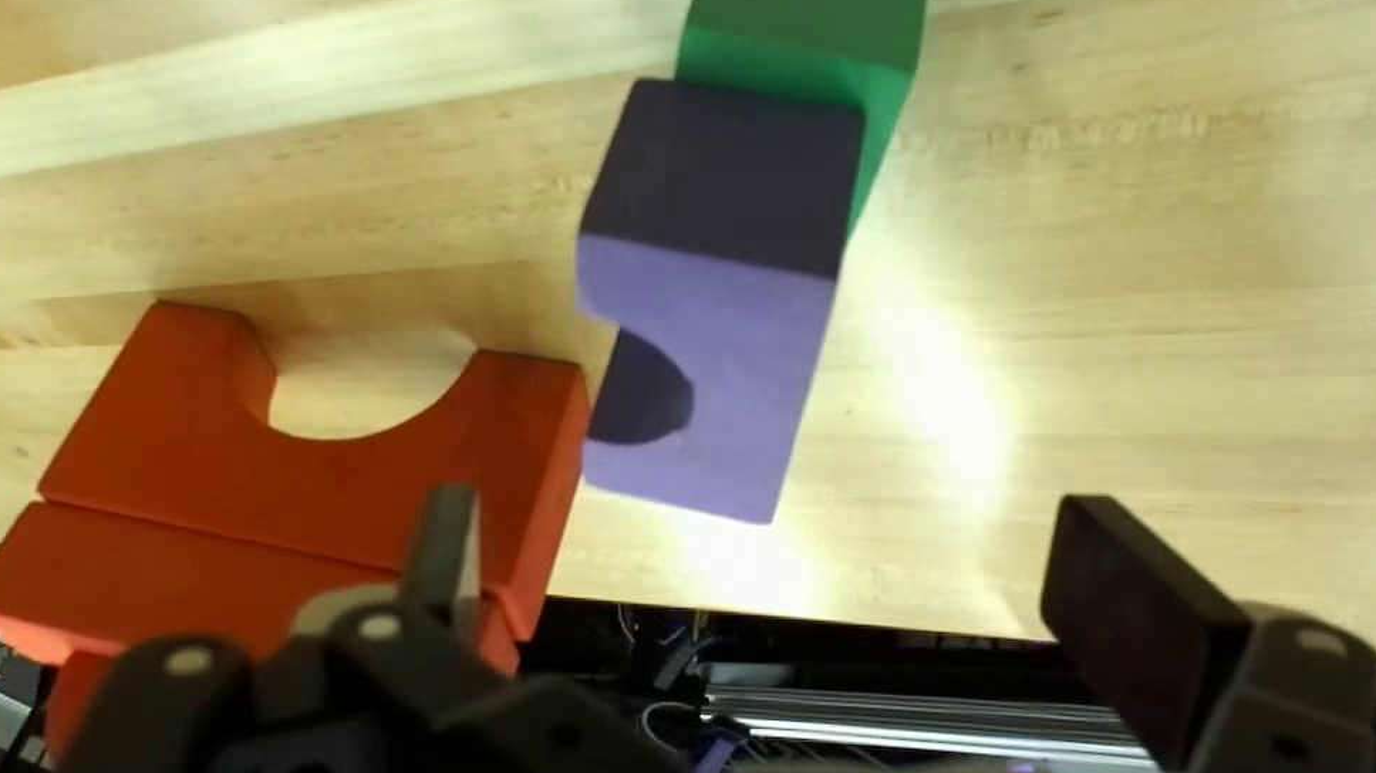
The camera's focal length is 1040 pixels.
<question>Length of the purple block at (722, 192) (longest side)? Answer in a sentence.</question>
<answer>In real life, the purple block at (722, 192) is about 7.5 cm long.</answer>
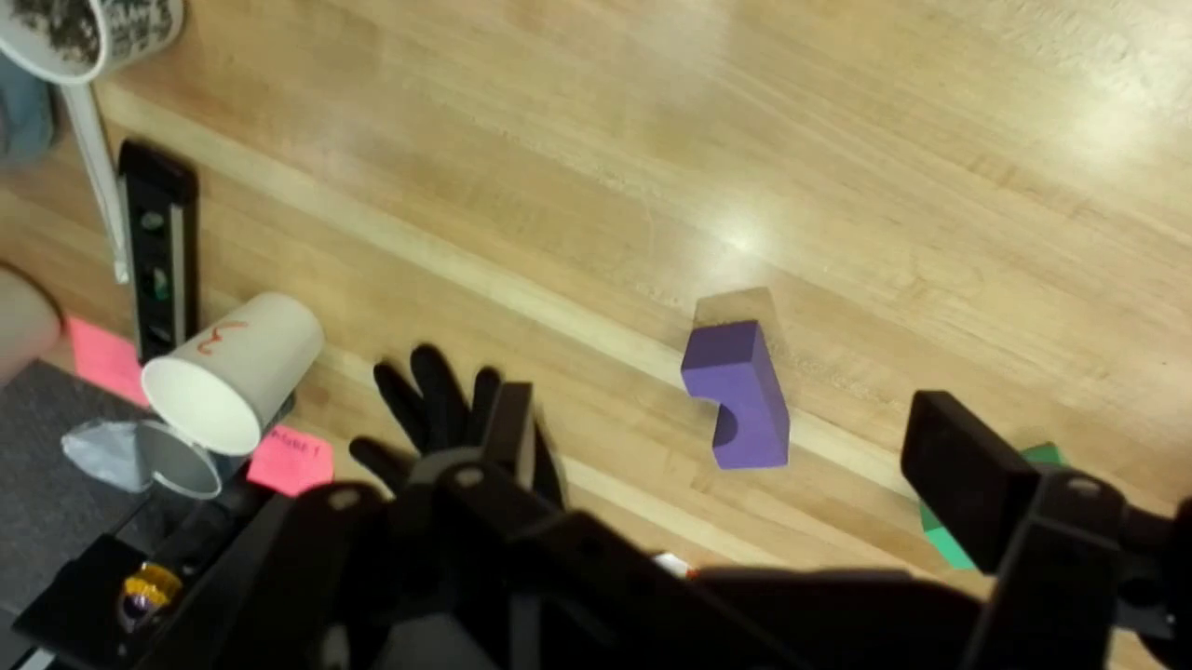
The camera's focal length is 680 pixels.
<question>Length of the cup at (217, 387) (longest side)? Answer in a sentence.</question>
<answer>In real life, the cup at (217, 387) is about 10.7 cm long.</answer>
